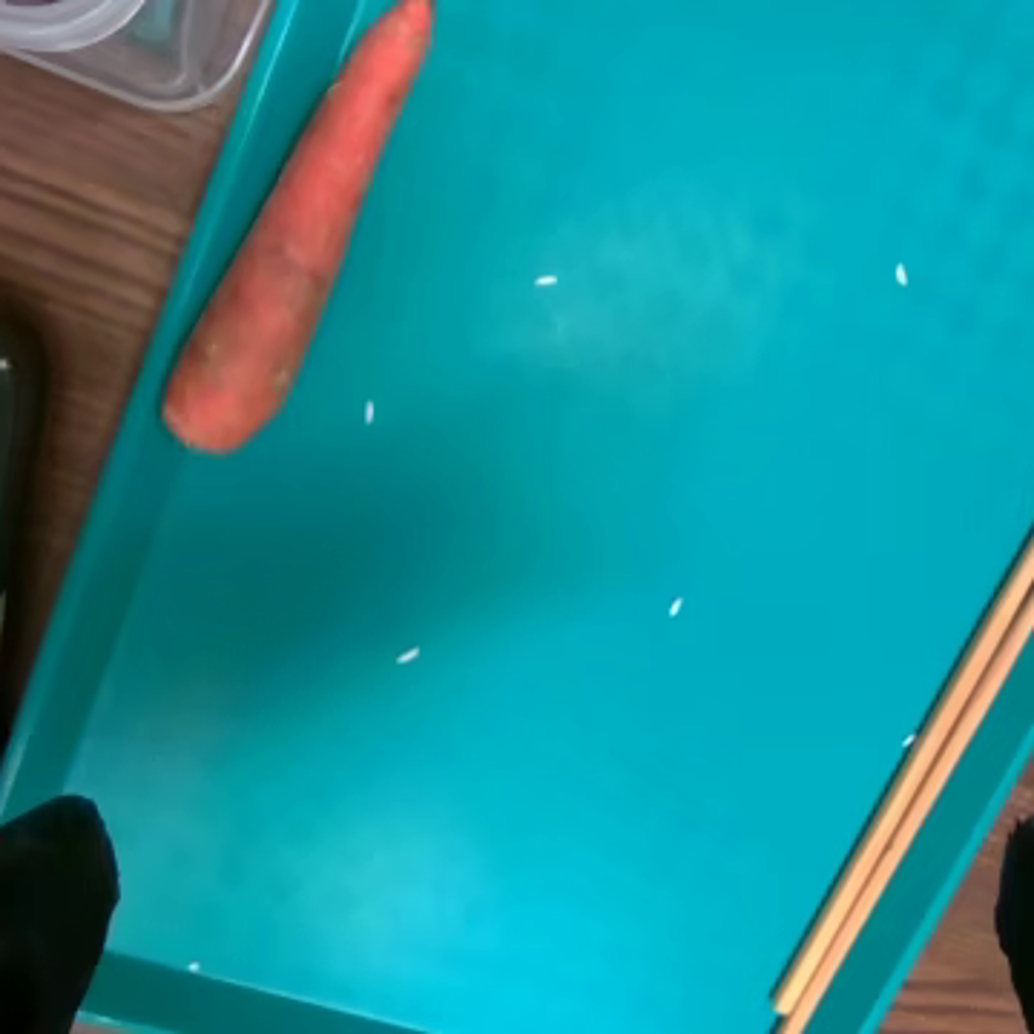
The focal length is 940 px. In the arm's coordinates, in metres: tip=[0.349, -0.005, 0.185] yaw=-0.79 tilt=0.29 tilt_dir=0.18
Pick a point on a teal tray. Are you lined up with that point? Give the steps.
Teal tray: pixel (509, 834)
Spot straight below the gripper: (450, 498)
Gap right in the picture ≈ 0.017 m
Gap up in the picture ≈ -0.113 m
Picture right, in the arm's axes = (cos(yaw), sin(yaw)) = (cos(-0.79), sin(-0.79)) = (0.704, -0.710)
Picture up, in the arm's axes = (-sin(yaw), cos(yaw)) = (0.710, 0.704)
Move = gap right · picture right + gap up · picture up = 0.017 · (0.704, -0.710) + (-0.113) · (0.710, 0.704) = (-0.068, -0.092) m
Goal = tip + move = (0.349, -0.005) + (-0.068, -0.092) = (0.281, -0.097) m
Length of the move = √((-0.068)² + (-0.092)²) = 0.114 m
Lined up (within 0.02 m)? 0.114 ≥ 0.02, so no
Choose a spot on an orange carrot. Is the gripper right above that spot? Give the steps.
Orange carrot: pixel (242, 360)
Spot straight below the gripper: (450, 498)
Gap right in the picture ≈ -0.053 m
Gap up in the picture ≈ 0.041 m
Picture right, in the arm's axes = (cos(yaw), sin(yaw)) = (cos(-0.79), sin(-0.79)) = (0.704, -0.710)
Picture up, in the arm's axes = (-sin(yaw), cos(yaw)) = (0.710, 0.704)
Move = gap right · picture right + gap up · picture up = -0.053 · (0.704, -0.710) + 0.041 · (0.710, 0.704) = (-0.008, 0.066) m
Goal = tip + move = (0.349, -0.005) + (-0.008, 0.066) = (0.341, 0.061) m
Length of the move = √((-0.008)² + 0.066²) = 0.066 m
Lined up (within 0.02 m)? 0.066 ≥ 0.02, so no
